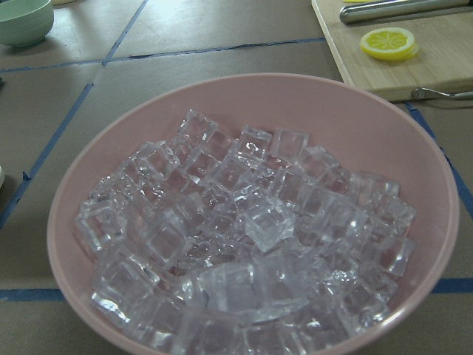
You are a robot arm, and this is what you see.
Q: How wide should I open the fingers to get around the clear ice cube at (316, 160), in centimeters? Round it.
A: 2 cm
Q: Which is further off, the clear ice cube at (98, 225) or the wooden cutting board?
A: The wooden cutting board
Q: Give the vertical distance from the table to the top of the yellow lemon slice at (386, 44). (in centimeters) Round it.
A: 4 cm
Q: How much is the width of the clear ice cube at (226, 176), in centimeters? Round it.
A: 2 cm
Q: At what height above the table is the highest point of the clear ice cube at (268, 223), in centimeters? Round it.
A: 6 cm
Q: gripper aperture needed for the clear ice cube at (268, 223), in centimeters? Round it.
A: 3 cm
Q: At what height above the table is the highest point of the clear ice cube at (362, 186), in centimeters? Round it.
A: 7 cm
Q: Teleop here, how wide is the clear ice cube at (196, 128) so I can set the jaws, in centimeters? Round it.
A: 2 cm
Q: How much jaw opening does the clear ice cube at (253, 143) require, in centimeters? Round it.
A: 2 cm
